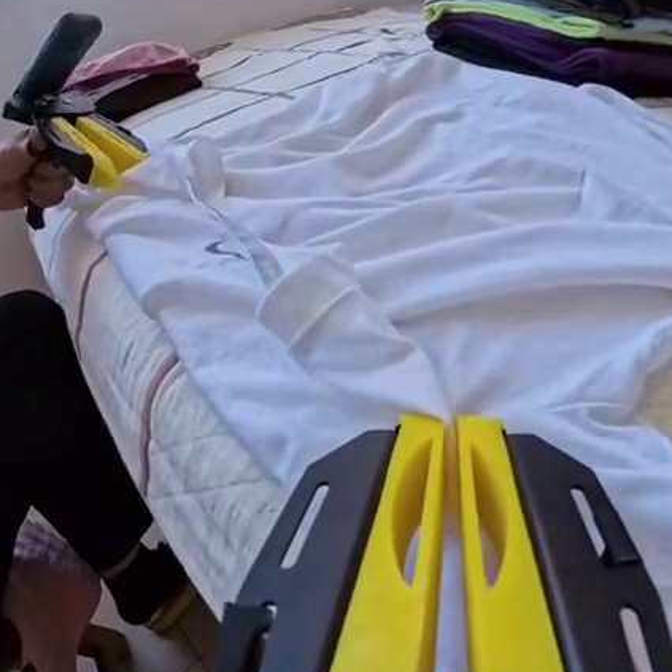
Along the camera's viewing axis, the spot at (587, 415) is 151 mm out.
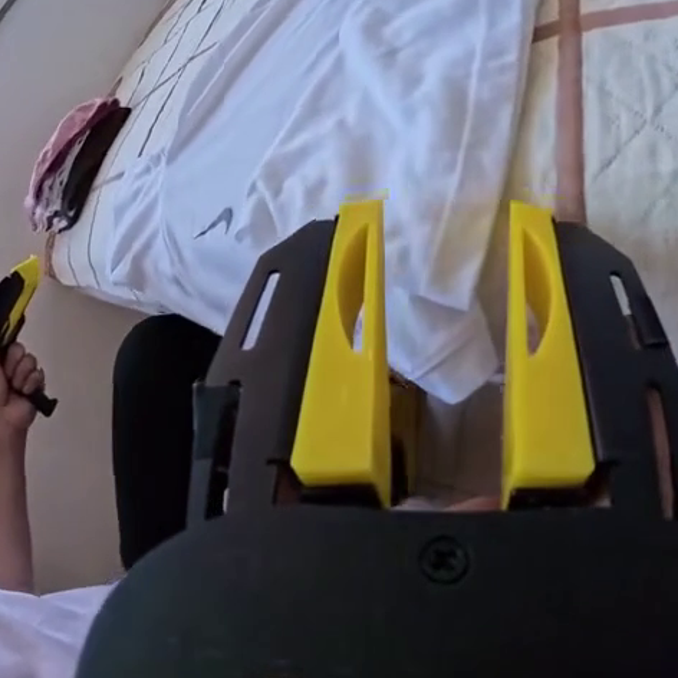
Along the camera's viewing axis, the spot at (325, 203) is 209 mm out.
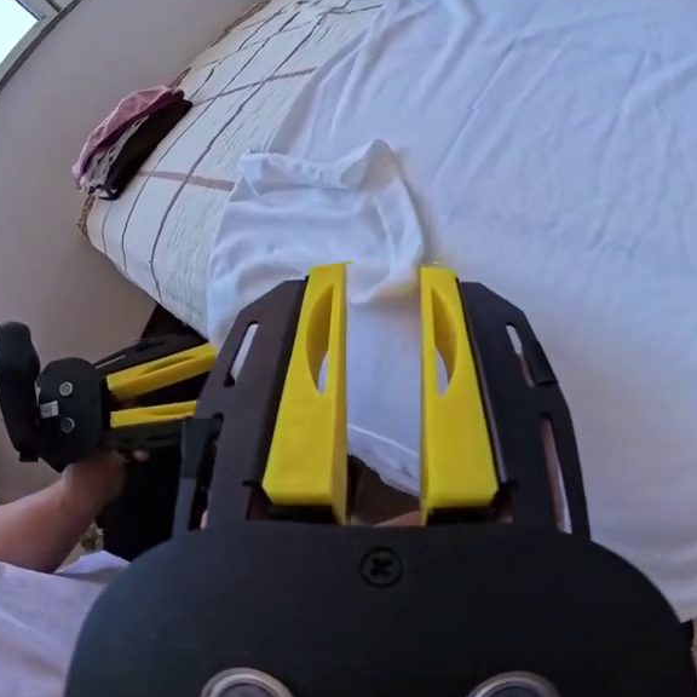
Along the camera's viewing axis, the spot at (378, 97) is 226 mm out.
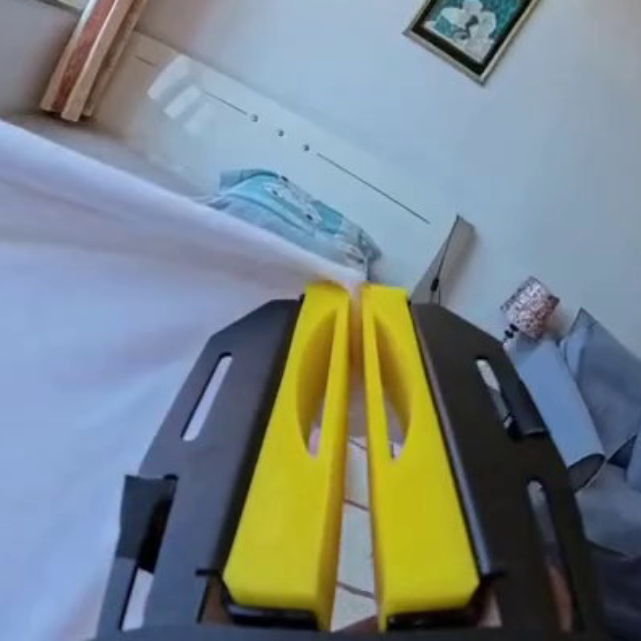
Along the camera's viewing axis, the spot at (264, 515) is 68 mm out.
